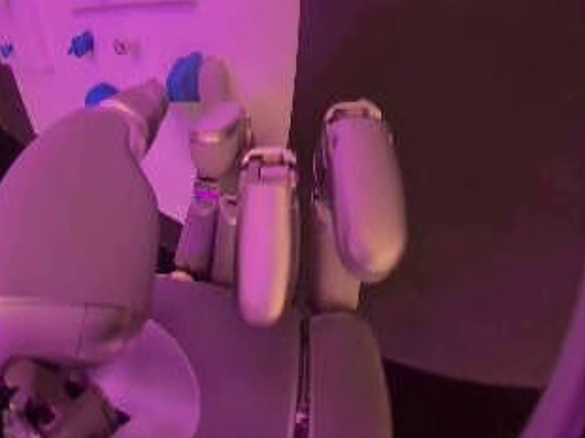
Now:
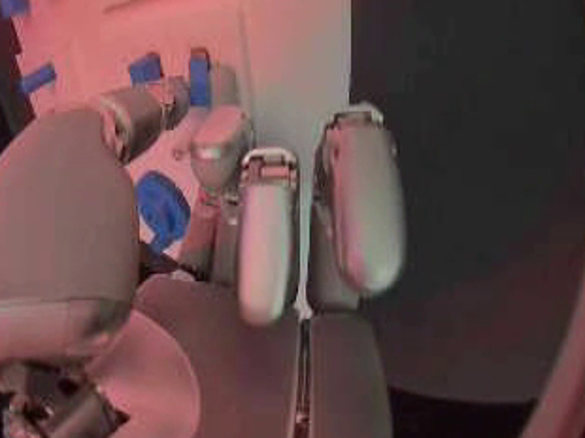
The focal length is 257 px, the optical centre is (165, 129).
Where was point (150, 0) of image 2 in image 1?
out of view
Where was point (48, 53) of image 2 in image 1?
out of view
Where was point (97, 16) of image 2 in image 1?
out of view
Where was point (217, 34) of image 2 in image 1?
out of view
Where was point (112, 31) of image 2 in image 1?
out of view
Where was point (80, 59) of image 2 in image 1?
out of view
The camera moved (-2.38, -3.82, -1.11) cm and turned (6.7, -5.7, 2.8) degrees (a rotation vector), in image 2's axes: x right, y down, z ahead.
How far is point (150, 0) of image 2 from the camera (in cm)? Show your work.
In image 1: out of view, so can't triangulate
Estimated depth ≈ 15.7 cm
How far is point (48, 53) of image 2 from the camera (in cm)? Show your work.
In image 1: out of view, so can't triangulate
Estimated depth ≈ 26.5 cm
